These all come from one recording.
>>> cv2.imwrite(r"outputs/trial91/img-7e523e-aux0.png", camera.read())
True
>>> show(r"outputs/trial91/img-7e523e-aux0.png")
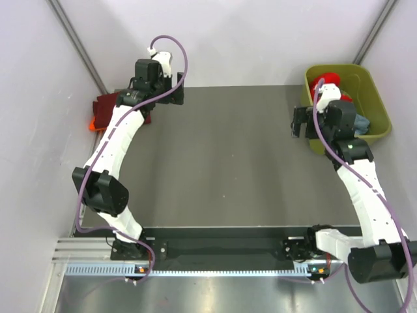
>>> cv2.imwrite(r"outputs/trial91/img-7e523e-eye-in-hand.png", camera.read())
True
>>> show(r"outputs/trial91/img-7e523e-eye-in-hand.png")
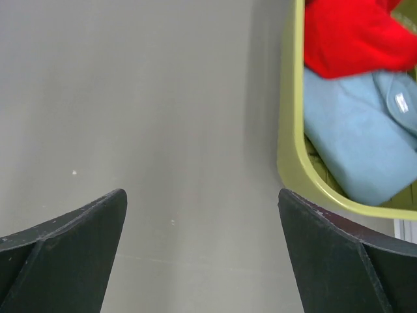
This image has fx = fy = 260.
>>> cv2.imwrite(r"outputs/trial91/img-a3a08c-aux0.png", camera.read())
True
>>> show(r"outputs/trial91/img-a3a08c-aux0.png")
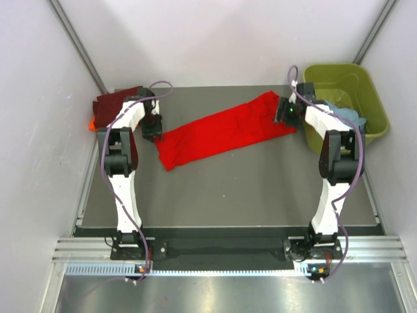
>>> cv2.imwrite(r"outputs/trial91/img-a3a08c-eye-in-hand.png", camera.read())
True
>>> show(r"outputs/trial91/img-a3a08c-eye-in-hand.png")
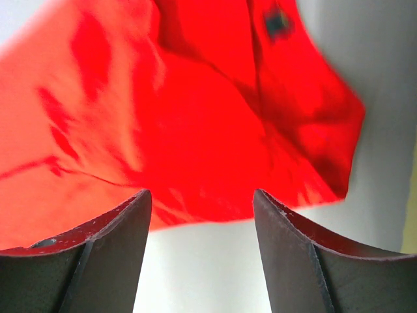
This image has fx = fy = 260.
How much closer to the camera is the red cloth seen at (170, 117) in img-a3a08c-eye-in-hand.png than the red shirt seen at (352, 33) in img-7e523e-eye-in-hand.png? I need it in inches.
5.2 inches
